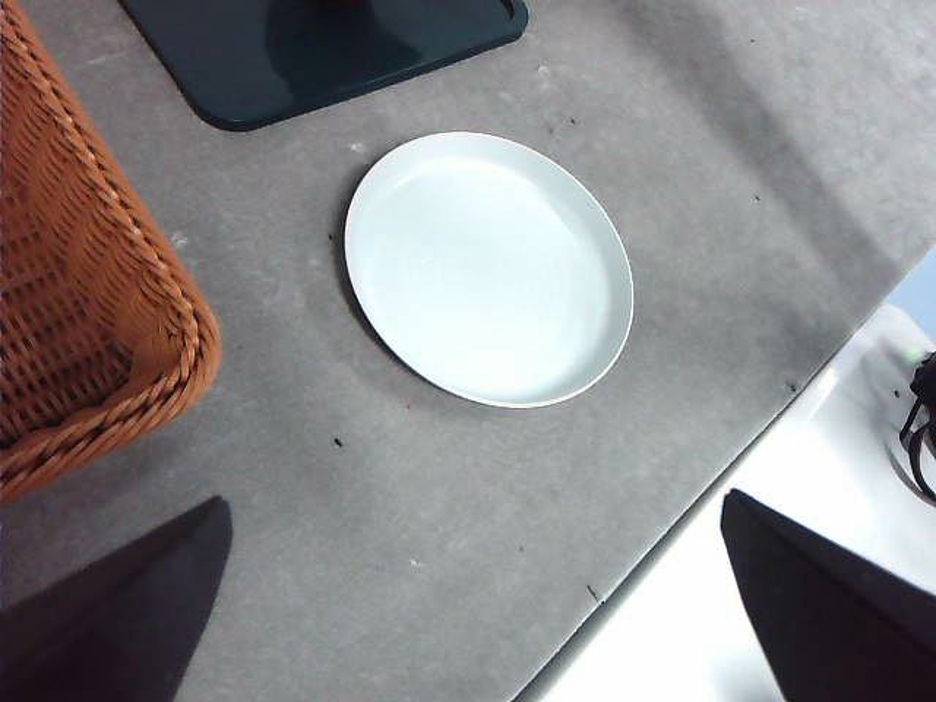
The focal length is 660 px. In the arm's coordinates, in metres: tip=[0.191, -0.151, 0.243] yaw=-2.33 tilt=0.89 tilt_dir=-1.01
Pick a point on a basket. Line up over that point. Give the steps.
Basket: pixel (73, 293)
Going straight down, the gripper lands at: (341, 633)
Gap right in the image: about -0.143 m
Gap up in the image: about 0.144 m
Image right, in the arm's axes = (cos(yaw), sin(yaw)) = (cos(-2.33), sin(-2.33)) = (-0.688, -0.725)
Image up, in the arm's axes = (-sin(yaw), cos(yaw)) = (0.725, -0.688)
Move = gap right * image right + gap up * image up = -0.143 * (-0.688, -0.725) + 0.144 * (0.725, -0.688) = (0.203, 0.005) m
Goal = tip + move = (0.191, -0.151) + (0.203, 0.005) = (0.394, -0.146) m
Length of the move = sqrt(0.203^2 + 0.005^2) = 0.203 m
Lined up before the move (within 0.02 m)? 0.203 >= 0.02, so no
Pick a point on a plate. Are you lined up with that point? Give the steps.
Plate: pixel (483, 263)
Going straight down, the gripper lands at: (341, 633)
Gap right in the image: about 0.066 m
Gap up in the image: about 0.215 m
Image right, in the arm's axes = (cos(yaw), sin(yaw)) = (cos(-2.33), sin(-2.33)) = (-0.688, -0.725)
Image up, in the arm's axes = (-sin(yaw), cos(yaw)) = (0.725, -0.688)
Move = gap right * image right + gap up * image up = 0.066 * (-0.688, -0.725) + 0.215 * (0.725, -0.688) = (0.110, -0.196) m
Goal = tip + move = (0.191, -0.151) + (0.110, -0.196) = (0.301, -0.347) m
Length of the move = sqrt(0.110^2 + (-0.196)^2) = 0.225 m
Lined up (within 0.02 m)? 0.225 >= 0.02, so no
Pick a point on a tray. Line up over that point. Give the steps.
Tray: pixel (294, 60)
Going straight down, the gripper lands at: (341, 633)
Gap right in the image: about -0.064 m
Gap up in the image: about 0.330 m
Image right, in the arm's axes = (cos(yaw), sin(yaw)) = (cos(-2.33), sin(-2.33)) = (-0.688, -0.725)
Image up, in the arm's axes = (-sin(yaw), cos(yaw)) = (0.725, -0.688)
Move = gap right * image right + gap up * image up = -0.064 * (-0.688, -0.725) + 0.330 * (0.725, -0.688) = (0.283, -0.181) m
Goal = tip + move = (0.191, -0.151) + (0.283, -0.181) = (0.474, -0.332) m
Length of the move = sqrt(0.283^2 + (-0.181)^2) = 0.336 m
Lined up before the move (within 0.02 m)? 0.336 >= 0.02, so no
